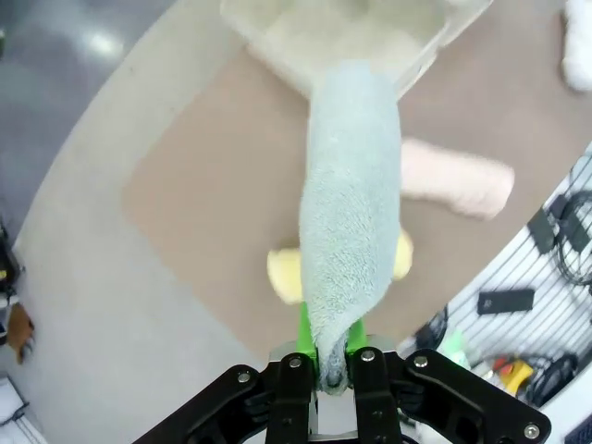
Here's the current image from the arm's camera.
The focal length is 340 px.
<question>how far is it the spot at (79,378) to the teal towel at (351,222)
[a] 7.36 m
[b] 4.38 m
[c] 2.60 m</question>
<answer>[c]</answer>
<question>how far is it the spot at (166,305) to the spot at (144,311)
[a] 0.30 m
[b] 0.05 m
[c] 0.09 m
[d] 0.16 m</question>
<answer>[d]</answer>
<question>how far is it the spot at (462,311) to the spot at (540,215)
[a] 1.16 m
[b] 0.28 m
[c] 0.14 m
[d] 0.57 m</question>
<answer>[b]</answer>
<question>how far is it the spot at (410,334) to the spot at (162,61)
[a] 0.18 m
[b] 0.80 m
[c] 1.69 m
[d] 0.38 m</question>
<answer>[c]</answer>
